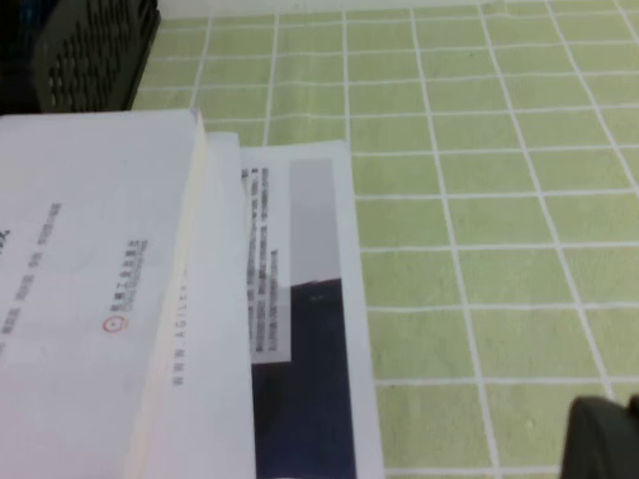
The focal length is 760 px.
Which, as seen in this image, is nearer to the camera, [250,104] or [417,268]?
[417,268]

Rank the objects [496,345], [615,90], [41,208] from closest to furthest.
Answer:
[41,208], [496,345], [615,90]

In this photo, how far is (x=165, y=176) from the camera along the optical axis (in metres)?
0.269

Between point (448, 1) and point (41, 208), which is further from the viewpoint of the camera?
point (448, 1)

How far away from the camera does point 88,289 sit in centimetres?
22.8

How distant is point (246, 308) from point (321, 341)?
29 millimetres

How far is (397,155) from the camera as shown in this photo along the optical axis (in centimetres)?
42.2

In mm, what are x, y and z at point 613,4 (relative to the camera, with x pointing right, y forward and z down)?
(206, 546, -166)

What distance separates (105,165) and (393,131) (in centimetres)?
20.7

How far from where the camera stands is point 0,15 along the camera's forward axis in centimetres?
43.0

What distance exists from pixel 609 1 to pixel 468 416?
0.382 m

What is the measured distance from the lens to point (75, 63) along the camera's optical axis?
367mm

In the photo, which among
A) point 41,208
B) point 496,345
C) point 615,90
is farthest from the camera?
point 615,90

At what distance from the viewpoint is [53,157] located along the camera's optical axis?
27.7 cm

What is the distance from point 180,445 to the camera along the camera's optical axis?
204mm

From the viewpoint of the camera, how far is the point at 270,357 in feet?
0.818

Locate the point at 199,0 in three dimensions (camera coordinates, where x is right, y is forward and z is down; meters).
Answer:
(-0.087, 0.556, -0.173)

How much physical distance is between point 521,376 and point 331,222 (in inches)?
3.81

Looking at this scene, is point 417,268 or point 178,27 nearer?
point 417,268

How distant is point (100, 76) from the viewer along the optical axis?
410mm

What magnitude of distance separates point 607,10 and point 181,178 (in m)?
0.393

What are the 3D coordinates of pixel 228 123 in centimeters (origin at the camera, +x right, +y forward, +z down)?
(-5.4, 45.2, -6.9)

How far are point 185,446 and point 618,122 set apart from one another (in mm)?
333
